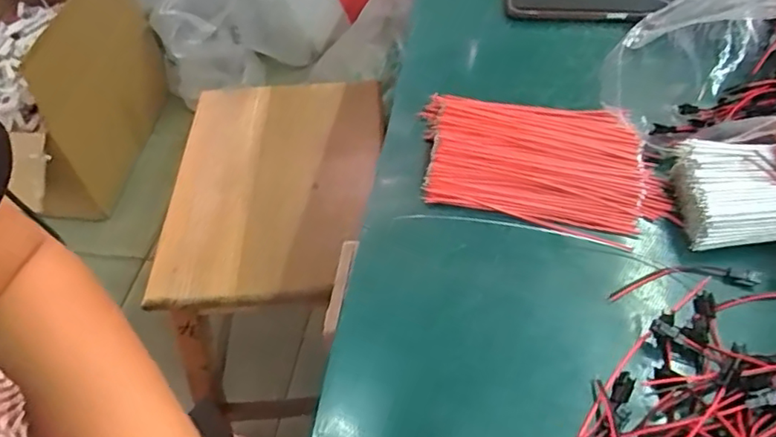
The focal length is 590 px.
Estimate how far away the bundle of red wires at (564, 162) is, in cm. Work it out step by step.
Endpoints: (425, 136), (667, 194)
Real span ≈ 17.8 cm
Span in pixels = sqrt((667 - 425)^2 + (194 - 136)^2) = 249 px
Distance = focal length * real span / span in pixels = 590 * 17.8 / 249 = 42.2 cm
